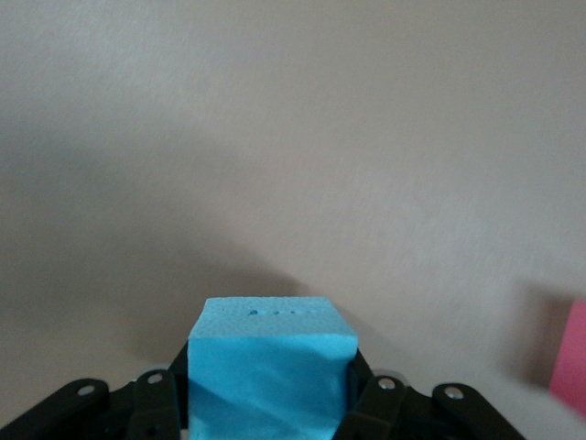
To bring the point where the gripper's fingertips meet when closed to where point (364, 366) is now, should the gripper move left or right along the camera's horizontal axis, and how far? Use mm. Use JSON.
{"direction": "right", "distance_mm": 35}

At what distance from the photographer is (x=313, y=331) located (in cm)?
12.1

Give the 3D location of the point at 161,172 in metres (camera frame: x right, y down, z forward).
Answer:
(-0.073, -0.028, 0.193)

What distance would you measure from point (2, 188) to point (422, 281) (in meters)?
0.238

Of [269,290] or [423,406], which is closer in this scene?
[423,406]

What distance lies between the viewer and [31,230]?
19.3cm

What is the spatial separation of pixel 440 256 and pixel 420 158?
57 millimetres

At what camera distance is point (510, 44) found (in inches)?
7.64

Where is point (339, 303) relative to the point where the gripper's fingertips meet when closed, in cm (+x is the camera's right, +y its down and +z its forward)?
(3.5, -1.7, 3.7)

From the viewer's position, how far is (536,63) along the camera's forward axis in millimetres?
195

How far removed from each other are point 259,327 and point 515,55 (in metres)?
0.199

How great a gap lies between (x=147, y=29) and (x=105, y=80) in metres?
0.035

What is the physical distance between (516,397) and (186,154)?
23.8 centimetres

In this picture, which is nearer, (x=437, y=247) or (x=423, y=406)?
(x=423, y=406)

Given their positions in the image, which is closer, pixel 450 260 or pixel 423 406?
pixel 423 406

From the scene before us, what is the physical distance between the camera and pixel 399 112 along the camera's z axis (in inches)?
7.66

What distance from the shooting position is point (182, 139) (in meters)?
0.192

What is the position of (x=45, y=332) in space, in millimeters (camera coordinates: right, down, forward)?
(-141, 61, 197)

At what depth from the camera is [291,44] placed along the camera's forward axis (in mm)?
191

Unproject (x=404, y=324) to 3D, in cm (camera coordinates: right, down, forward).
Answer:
(6.2, 5.8, 20.4)

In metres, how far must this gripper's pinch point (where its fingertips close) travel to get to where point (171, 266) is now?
0.078

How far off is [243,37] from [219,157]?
65 millimetres

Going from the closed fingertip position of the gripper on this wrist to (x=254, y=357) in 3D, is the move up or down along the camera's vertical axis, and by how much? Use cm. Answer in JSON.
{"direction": "up", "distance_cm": 1.9}

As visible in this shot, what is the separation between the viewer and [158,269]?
197 mm

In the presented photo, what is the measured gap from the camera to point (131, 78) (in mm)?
189
